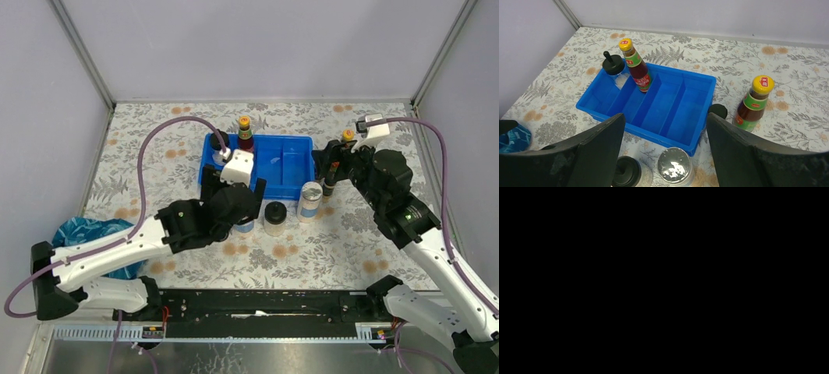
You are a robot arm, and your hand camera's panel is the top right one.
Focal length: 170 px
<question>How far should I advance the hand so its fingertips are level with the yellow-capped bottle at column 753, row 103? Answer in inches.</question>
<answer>around 4.1 in</answer>
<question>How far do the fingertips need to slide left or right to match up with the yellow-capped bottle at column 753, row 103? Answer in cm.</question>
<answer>16.3 cm right</answer>
